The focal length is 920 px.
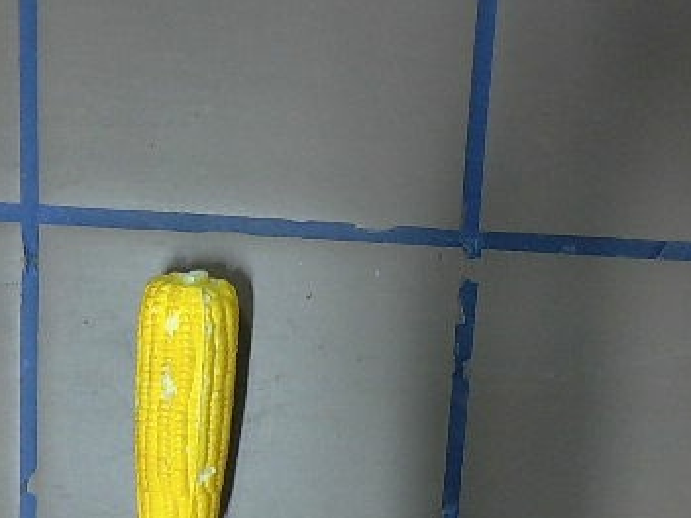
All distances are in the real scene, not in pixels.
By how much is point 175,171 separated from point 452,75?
0.151 metres

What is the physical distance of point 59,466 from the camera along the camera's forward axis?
0.499 metres

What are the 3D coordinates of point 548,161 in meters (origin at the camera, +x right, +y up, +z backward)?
(0.105, 0.050, -0.478)

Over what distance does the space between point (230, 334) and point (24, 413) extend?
133 mm

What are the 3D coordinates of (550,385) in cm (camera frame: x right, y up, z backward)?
(11.0, -6.8, -49.0)

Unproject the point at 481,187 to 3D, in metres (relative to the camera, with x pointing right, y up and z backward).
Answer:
(0.071, 0.037, -0.480)

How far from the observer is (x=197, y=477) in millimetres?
452

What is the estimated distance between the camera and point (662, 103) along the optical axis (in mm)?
473

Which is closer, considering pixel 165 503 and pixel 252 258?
pixel 165 503

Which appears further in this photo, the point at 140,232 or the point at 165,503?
the point at 140,232

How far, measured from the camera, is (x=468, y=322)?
48.7 centimetres

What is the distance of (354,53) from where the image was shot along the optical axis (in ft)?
1.551

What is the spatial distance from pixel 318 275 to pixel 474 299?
0.083 m

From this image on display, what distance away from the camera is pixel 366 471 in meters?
0.497

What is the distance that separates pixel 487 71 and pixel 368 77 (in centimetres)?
6.1

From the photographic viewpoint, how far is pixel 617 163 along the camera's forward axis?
47.7 centimetres

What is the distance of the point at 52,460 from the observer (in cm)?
49.9

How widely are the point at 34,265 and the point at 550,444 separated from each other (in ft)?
0.961

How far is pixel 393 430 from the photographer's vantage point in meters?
0.494

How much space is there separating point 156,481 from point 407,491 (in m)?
0.137
